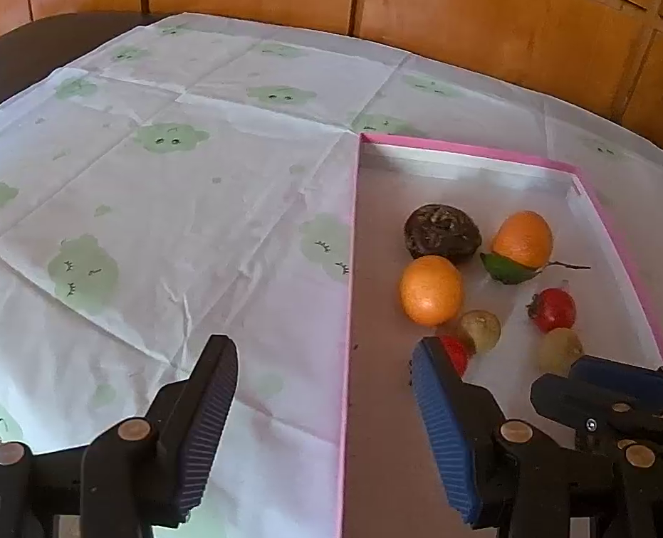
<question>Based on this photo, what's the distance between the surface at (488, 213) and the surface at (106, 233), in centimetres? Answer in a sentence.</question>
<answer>Measured point to point, the surface at (488, 213) and the surface at (106, 233) are 27.2 cm apart.</answer>
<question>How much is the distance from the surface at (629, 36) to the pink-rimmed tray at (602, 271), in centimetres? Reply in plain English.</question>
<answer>Straight-line distance, the surface at (629, 36) to the pink-rimmed tray at (602, 271): 37.0 cm.</answer>
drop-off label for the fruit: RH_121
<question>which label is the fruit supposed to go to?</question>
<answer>RH_121</answer>
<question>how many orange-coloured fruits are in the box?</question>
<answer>two</answer>
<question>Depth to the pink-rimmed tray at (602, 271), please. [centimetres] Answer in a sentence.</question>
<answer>From the lens, the pink-rimmed tray at (602, 271) is about 27.5 cm away.</answer>
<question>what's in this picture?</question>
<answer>A pink-edged box holding fruit, including oranges and small red ones, sits on a white tablecloth with green cartoon faces, with black and blue gripper fingers in front.</answer>
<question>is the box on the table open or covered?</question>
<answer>open</answer>
